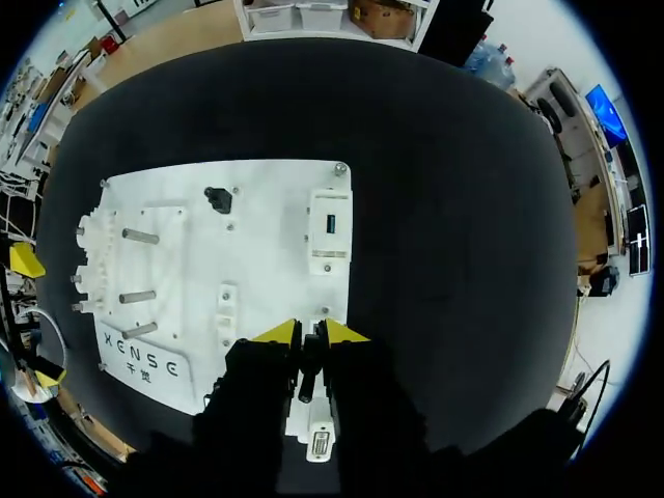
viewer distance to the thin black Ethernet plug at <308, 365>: 3.3 inches
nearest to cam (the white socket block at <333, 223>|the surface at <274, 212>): the white socket block at <333, 223>
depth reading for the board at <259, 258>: 6.2 inches
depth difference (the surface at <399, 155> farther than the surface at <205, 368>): 1.5 inches
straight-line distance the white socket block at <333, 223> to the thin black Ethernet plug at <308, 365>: 3.5 inches
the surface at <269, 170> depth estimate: 6.6 inches
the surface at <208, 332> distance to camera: 6.0 inches
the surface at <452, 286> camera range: 6.8 inches
